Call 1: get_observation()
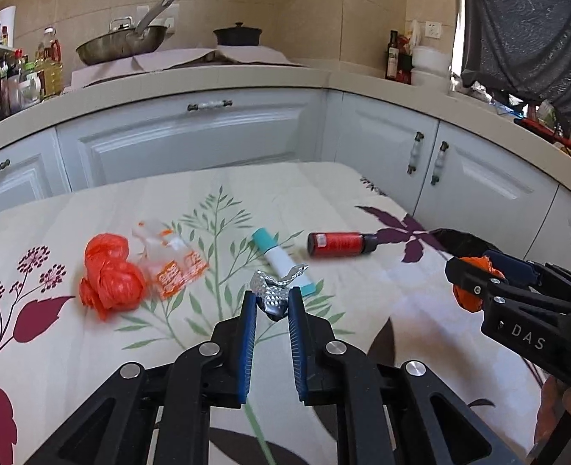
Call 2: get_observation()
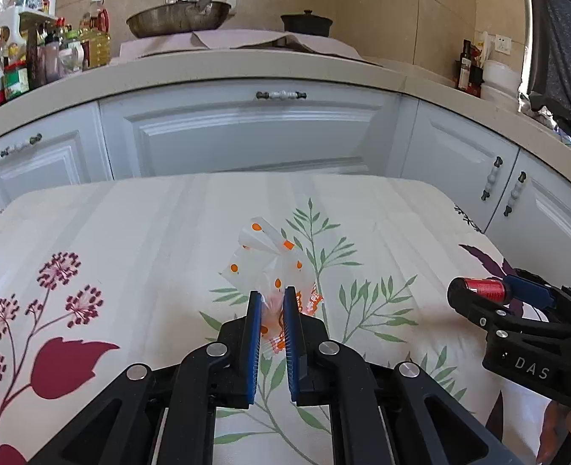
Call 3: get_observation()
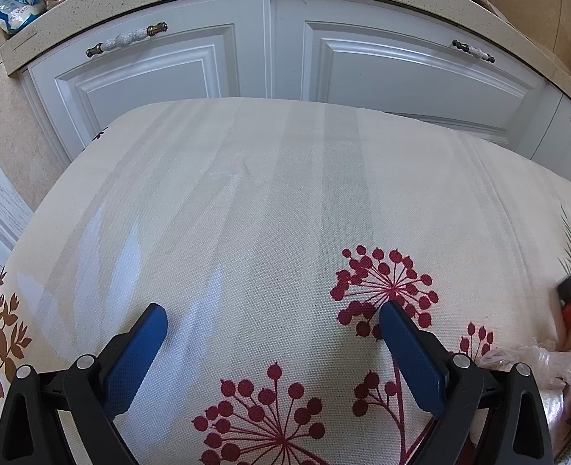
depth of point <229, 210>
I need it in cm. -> It's roughly 14.6 centimeters from the lens.
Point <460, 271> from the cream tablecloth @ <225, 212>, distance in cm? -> About 14.1 centimeters, straight-line.
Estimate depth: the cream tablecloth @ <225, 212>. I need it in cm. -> It's roughly 14.5 centimeters from the lens.
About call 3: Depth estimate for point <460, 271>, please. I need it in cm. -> Roughly 12.6 centimeters from the viewpoint.
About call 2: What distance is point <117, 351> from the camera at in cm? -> Roughly 13.4 centimeters from the viewpoint.
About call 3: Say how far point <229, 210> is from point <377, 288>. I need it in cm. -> I get 8.9 centimeters.
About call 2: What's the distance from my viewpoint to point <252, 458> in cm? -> That's 9.7 centimeters.
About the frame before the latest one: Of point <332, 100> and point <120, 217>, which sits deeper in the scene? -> Point <332, 100> is further.
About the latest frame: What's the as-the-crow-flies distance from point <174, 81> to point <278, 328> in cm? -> Best guess: 36.0 centimeters.
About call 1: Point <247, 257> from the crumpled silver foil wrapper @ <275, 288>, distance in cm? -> 12.3 centimeters
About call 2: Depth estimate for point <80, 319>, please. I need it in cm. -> Estimated at 14.7 centimeters.
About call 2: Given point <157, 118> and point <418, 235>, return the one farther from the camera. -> The more distant is point <157, 118>.
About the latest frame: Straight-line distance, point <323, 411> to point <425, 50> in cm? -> Roughly 52.1 centimeters.
